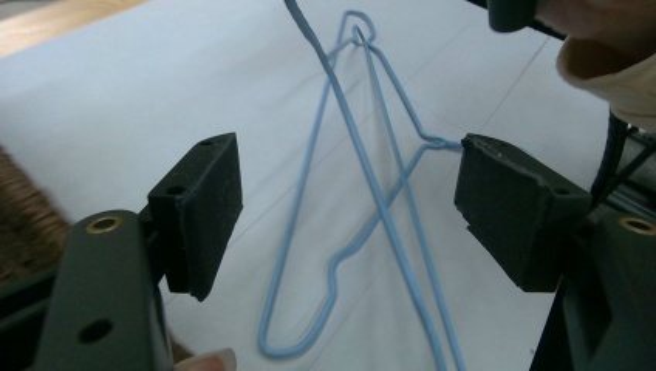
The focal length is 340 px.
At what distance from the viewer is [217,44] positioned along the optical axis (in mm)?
362

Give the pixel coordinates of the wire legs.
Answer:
[372, 192]

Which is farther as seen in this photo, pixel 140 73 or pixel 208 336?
pixel 140 73

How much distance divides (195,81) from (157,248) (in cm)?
28.9

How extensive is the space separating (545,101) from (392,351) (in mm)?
321

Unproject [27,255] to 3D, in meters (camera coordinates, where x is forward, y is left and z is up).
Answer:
(0.211, 0.190, -0.044)

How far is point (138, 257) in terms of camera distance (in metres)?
0.063

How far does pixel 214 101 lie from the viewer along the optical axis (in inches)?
12.33

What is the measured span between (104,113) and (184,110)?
0.066m

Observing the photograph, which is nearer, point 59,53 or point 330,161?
point 330,161

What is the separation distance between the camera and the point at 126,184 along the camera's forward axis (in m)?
0.253

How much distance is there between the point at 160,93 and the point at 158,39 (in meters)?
0.087

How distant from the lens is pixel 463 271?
0.244 metres

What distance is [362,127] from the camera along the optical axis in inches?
12.40

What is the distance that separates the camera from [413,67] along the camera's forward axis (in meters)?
0.377

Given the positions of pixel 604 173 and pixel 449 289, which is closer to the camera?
pixel 449 289

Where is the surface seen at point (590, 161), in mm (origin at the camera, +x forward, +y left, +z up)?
(322, -254, 23)

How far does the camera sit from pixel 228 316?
0.685 feet
